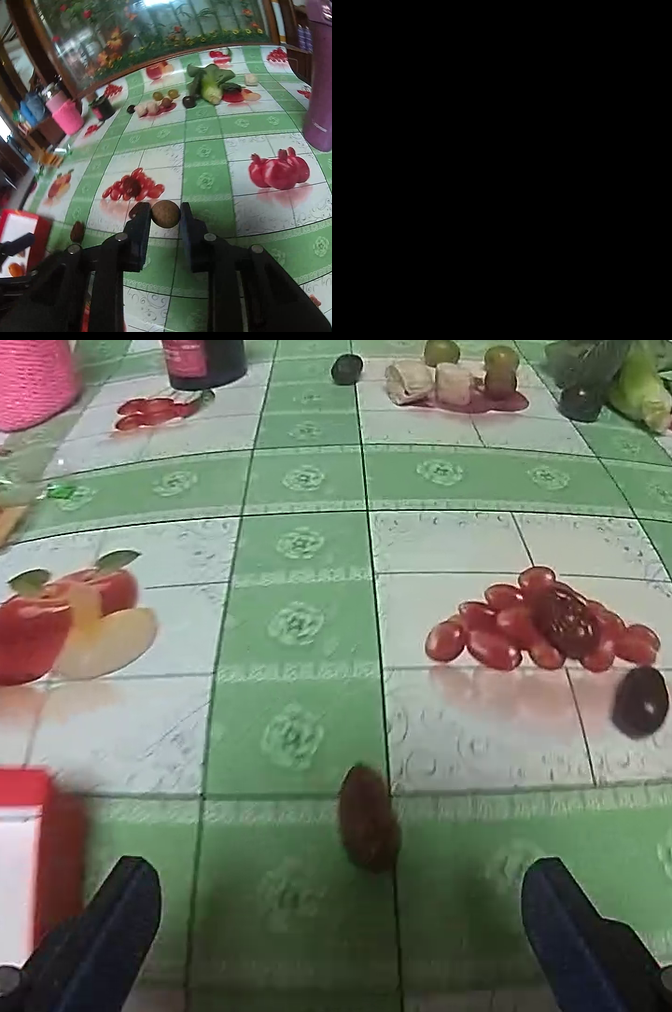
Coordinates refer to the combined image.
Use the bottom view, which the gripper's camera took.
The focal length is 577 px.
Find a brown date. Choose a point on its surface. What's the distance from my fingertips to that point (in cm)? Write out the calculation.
Where the fingertips would meet: at (340, 860), depth ≈ 13.1 cm
Brown date: at (369, 832), depth ≈ 16.3 cm
Forward = object depth - fingertip depth = 16.3 - 13.1 = 3.2 cm
Right of the fingertips ≈ 0.8 cm
Down from the fingertips ≈ 0.0 cm
Distance = √(forward² + right² + down²) = √(3.2² + 0.8² + 0.0²) = 3.3 cm
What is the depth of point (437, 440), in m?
0.288
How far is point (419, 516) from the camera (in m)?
0.248
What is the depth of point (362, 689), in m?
0.194
